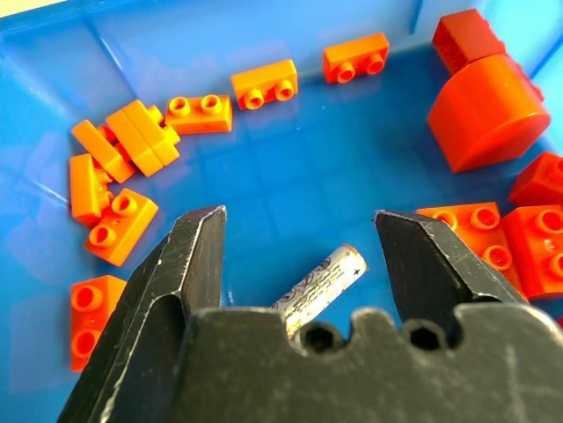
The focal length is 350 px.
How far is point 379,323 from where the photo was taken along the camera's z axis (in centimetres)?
5.7

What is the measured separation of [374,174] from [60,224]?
0.132 meters

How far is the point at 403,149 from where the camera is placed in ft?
0.515

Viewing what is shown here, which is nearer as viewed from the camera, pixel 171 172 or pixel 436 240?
pixel 436 240

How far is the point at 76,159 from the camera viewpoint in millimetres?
152

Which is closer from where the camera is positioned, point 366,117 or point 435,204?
point 435,204

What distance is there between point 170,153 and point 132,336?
0.112m

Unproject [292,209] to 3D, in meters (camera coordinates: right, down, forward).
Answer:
(0.006, -0.001, 0.150)

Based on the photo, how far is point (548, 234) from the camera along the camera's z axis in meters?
0.114

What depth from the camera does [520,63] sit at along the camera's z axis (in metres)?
0.149

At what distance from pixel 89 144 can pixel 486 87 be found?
6.46 inches

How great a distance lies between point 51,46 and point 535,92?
18.3 cm

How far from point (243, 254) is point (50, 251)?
2.82 inches

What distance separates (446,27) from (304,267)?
0.131m

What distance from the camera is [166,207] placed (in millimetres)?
155

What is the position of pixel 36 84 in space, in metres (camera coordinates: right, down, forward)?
(-0.100, -0.052, 0.142)

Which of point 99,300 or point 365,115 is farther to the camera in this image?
point 365,115

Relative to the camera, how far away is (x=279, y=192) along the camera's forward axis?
15.4 cm

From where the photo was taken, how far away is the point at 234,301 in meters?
0.135

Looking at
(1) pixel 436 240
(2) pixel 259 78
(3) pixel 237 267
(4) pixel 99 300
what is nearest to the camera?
(1) pixel 436 240

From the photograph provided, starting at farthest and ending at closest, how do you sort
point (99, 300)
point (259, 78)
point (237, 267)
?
point (259, 78)
point (237, 267)
point (99, 300)

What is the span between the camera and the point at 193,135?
0.557 feet

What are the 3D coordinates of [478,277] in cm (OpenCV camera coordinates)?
(3.7, 1.2, 6.4)
